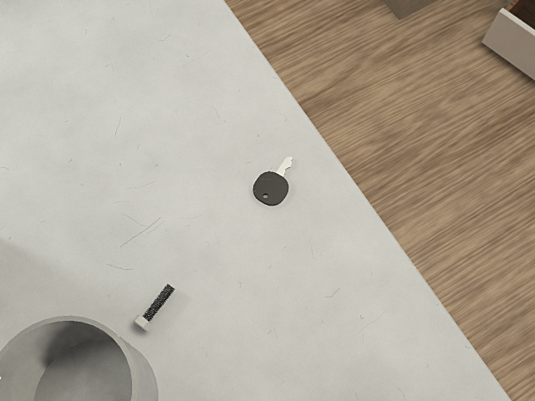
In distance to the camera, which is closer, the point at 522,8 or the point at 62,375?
the point at 62,375

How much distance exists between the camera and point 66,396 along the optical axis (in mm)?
421

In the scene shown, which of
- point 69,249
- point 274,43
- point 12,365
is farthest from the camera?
point 274,43

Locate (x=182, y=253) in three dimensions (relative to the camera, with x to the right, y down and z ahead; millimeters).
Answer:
(-64, 40, 463)

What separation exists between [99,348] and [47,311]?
5.0 centimetres

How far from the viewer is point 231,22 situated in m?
0.540

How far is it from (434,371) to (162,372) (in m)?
0.191

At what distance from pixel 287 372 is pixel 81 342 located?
0.147 m

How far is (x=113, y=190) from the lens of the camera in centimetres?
48.0

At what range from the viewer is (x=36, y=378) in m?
0.417

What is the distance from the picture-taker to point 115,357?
1.412ft

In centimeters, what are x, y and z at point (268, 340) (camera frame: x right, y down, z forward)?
(0.1, 10.0, 44.1)

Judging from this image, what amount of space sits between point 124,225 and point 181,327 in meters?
0.091

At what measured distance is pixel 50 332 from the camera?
15.03 inches

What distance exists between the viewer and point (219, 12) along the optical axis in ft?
1.781

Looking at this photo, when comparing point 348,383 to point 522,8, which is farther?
point 522,8

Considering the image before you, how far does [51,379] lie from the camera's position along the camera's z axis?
1.392 ft
